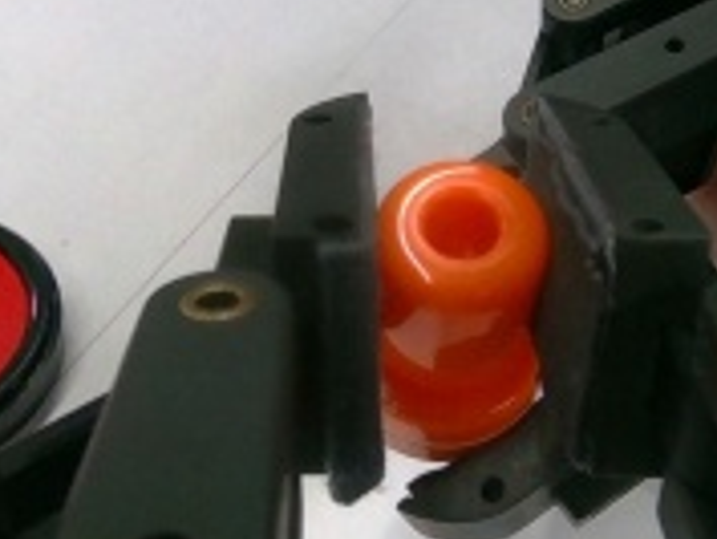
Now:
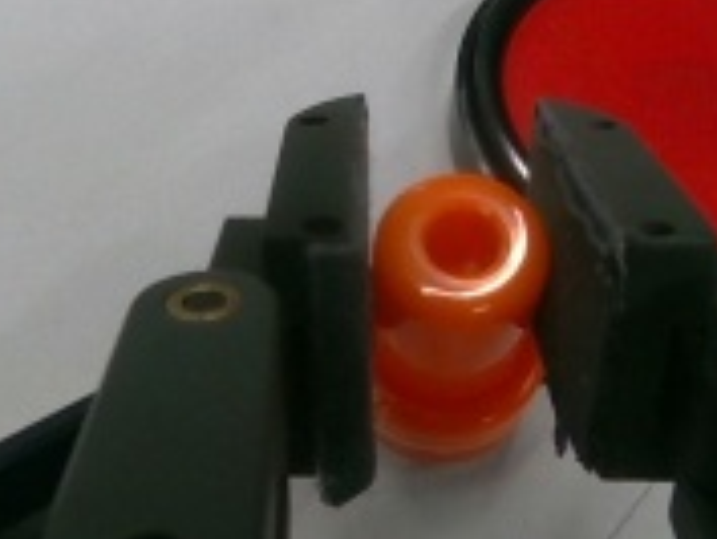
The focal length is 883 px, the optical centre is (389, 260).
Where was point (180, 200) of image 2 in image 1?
out of view
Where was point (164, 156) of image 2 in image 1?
out of view
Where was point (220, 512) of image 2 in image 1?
on the gripper
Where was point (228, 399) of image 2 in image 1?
on the gripper
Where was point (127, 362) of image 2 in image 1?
on the gripper
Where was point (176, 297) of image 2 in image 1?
on the gripper
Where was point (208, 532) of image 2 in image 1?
on the gripper
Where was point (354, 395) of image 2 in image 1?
on the gripper
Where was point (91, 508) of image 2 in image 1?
on the gripper
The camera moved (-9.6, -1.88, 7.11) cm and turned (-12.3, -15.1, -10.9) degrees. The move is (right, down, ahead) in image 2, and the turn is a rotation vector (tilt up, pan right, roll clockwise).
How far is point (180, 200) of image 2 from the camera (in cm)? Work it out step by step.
Same point in image 1: out of view, so can't triangulate
Depth by eye ≈ 13.3 cm
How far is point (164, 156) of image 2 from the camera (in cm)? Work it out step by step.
Same point in image 1: out of view, so can't triangulate
Depth by eye ≈ 13.6 cm
